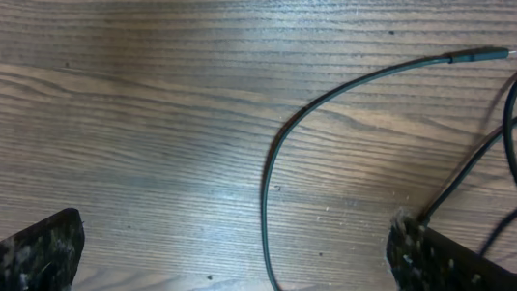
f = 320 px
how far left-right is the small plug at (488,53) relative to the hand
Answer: 16.7 cm to the right.
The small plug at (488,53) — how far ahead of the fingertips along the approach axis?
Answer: 13.5 cm forward.
